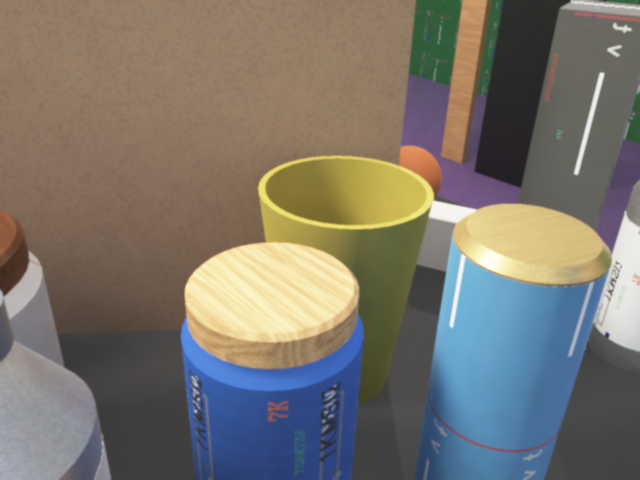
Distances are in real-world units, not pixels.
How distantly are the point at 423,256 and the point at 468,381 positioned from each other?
0.227 m

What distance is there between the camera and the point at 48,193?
317 millimetres

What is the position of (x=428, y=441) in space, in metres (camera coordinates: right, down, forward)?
(0.045, 0.083, 0.247)

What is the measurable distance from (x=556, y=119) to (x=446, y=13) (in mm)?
4403

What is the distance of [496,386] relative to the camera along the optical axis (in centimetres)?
20.9

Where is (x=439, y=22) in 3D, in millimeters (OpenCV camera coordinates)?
(887, -1614, 4438)

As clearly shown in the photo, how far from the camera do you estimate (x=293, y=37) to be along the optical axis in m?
0.290

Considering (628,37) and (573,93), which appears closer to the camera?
(628,37)

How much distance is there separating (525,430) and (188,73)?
0.718 ft

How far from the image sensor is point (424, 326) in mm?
378

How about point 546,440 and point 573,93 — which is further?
point 573,93

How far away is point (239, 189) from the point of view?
12.85 inches

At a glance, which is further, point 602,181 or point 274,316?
point 602,181

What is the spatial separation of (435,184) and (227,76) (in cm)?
24.4

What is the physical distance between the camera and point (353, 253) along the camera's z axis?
0.839 feet

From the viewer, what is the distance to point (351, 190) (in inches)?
12.77

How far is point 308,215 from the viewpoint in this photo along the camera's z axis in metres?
0.325
